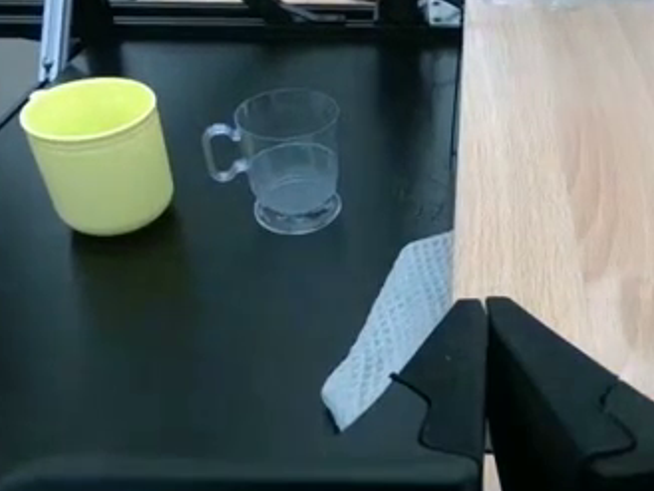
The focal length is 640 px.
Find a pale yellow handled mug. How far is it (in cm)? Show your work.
Location: (72, 110)
Endpoints: (82, 80), (112, 234)
Apparent size = √((112 - 82)² + (234 - 80)²) = 157 px
Real size ≈ 11.5 cm
Distance = focal length · real size / apparent size = 640 · 11.5 / 157 = 46.9 cm
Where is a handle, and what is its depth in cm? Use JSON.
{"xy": [219, 130], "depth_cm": 45.1}
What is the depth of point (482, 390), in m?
0.072
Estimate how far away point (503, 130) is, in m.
0.318
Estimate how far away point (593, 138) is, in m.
0.315
